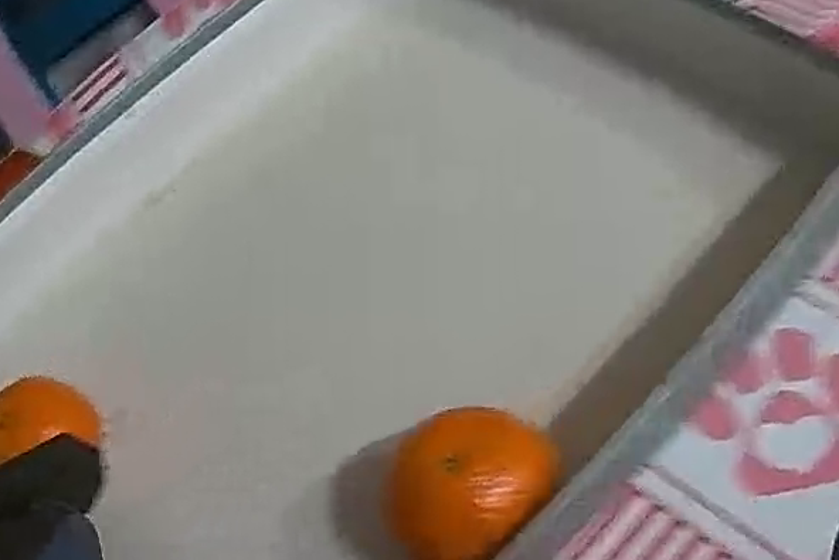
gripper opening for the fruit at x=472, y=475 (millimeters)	37
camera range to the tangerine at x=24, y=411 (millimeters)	218
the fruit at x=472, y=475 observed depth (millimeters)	177
